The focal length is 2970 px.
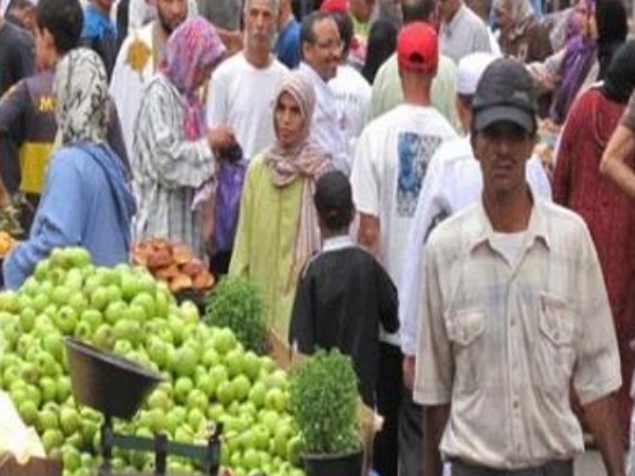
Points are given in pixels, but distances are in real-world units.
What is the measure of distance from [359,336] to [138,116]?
10.0 ft

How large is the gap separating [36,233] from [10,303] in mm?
932

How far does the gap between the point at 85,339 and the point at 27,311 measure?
0.29 m

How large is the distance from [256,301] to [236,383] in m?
0.92

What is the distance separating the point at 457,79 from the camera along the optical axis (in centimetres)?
1116

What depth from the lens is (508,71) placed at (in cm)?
768

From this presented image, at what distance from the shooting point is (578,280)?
7639 mm

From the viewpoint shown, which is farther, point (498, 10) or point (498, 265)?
point (498, 10)

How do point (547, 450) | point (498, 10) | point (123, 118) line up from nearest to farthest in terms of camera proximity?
1. point (547, 450)
2. point (123, 118)
3. point (498, 10)

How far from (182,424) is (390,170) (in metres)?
3.10

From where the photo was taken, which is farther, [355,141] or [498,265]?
[355,141]

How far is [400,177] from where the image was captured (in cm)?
1096

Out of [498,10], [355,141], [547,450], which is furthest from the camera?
[498,10]

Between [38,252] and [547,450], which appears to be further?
[38,252]

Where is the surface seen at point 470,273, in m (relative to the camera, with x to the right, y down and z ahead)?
(0.39, 0.09, 7.64)

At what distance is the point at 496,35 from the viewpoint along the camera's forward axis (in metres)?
19.4

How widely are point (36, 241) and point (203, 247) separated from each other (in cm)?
325

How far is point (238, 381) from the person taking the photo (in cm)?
823

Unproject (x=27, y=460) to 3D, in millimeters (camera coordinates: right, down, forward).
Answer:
(-746, 571, 7631)

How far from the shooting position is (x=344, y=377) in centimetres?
783

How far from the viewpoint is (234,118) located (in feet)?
43.0

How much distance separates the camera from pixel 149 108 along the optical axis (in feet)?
41.8

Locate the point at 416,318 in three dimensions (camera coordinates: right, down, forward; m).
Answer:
(0.30, 0.24, 9.02)
